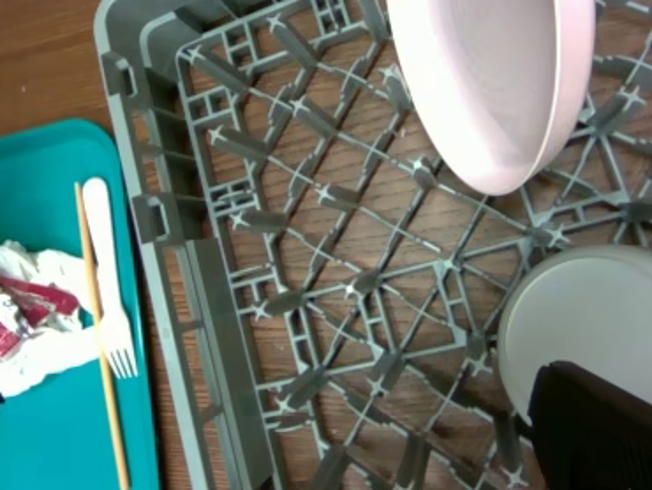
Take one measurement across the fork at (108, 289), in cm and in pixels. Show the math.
True span ≈ 15.8 cm
Endpoints: (91, 178), (123, 378)
Apparent span = √((123 − 91)² + (378 − 178)²) = 203 px
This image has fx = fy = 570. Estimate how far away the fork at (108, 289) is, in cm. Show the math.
Depth = focal length × true span ÷ apparent span = 570 × 15.8 ÷ 203 = 44.4 cm
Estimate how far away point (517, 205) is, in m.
0.352
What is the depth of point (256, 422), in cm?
37.7
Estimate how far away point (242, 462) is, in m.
0.348
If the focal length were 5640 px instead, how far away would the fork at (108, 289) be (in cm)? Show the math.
Depth = focal length × true span ÷ apparent span = 5640 × 15.8 ÷ 203 = 439.0 cm
